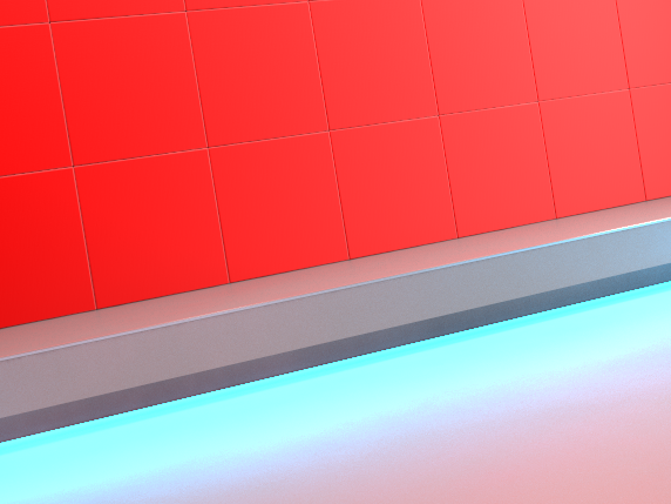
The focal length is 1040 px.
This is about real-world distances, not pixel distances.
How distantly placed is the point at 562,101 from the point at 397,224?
976 mm

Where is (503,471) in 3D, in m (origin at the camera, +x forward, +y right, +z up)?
(1.93, 0.30, -0.40)

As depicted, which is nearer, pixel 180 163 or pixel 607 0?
pixel 180 163

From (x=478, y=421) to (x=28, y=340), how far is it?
4.45 feet

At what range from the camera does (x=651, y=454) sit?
1.91 m

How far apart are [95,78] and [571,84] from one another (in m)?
2.07

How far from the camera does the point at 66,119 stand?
3.51m

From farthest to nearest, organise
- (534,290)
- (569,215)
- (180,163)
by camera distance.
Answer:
1. (569,215)
2. (180,163)
3. (534,290)

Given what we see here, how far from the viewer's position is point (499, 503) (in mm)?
1761

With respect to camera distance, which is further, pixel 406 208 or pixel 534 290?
pixel 406 208

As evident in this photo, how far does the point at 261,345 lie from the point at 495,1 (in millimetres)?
2075

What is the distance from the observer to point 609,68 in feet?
15.1

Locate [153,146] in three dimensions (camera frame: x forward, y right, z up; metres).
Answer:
(3.65, -0.65, 0.37)

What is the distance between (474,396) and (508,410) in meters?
0.19

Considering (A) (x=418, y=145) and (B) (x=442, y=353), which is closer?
(B) (x=442, y=353)

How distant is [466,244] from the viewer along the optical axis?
3874 millimetres

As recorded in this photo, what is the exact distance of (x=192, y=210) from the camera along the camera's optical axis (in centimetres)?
372

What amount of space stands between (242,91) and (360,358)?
3.75ft

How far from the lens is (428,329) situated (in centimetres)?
346

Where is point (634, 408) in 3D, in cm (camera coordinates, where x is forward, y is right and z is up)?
(223, 62, -32)

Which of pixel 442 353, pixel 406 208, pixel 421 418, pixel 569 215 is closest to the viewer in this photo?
pixel 421 418

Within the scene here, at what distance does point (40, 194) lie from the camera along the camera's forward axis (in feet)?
11.4

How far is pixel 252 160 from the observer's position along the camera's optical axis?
3.82m
